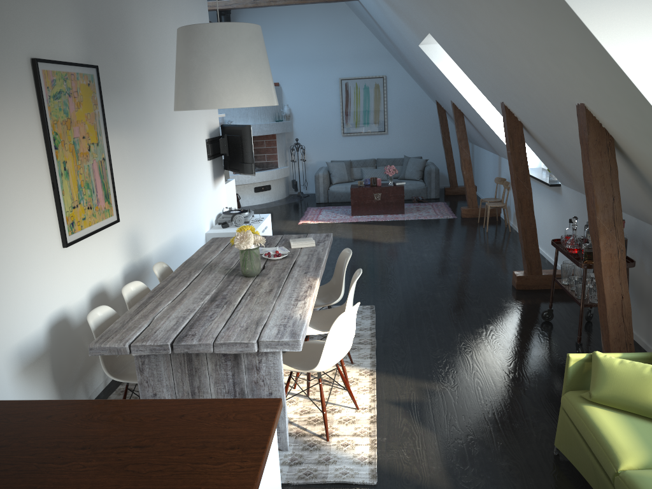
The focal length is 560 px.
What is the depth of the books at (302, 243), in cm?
484.8
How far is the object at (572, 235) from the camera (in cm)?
437.6
